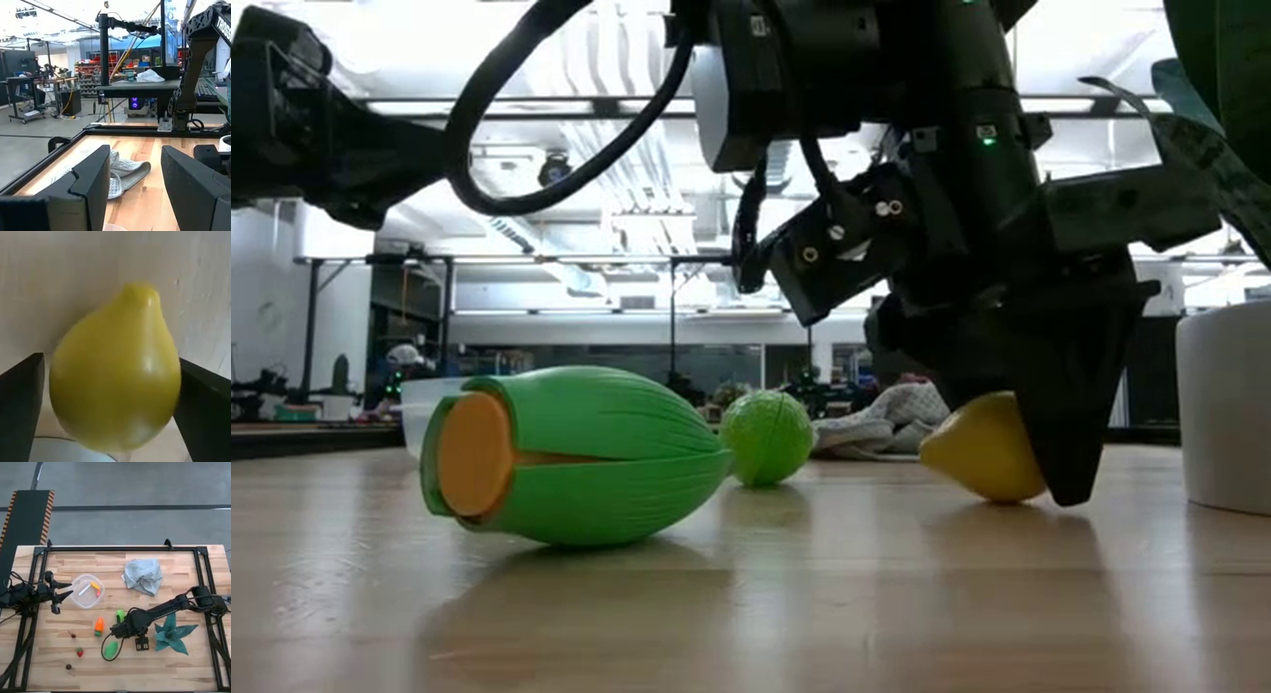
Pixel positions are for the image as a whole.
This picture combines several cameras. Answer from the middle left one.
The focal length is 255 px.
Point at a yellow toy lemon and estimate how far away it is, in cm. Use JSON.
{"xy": [115, 375], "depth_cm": 7.5}
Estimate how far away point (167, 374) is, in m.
0.078
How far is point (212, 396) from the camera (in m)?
0.073
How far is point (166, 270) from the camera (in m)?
0.090
